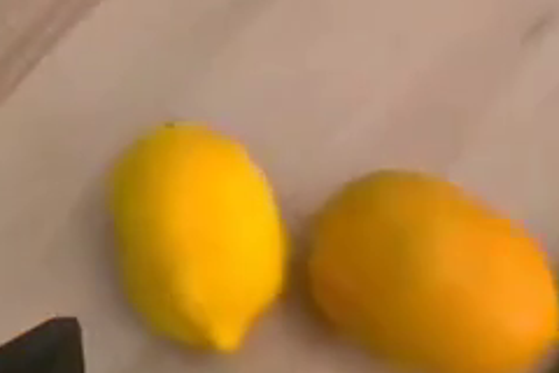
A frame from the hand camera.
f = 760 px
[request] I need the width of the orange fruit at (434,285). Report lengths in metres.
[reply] About 0.052 m
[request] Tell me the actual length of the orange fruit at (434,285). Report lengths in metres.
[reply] About 0.076 m
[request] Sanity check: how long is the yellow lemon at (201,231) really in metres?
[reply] About 0.069 m
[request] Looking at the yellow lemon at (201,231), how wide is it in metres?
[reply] About 0.049 m
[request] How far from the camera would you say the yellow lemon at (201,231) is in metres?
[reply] About 0.213 m
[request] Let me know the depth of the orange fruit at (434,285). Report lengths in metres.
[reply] About 0.209 m
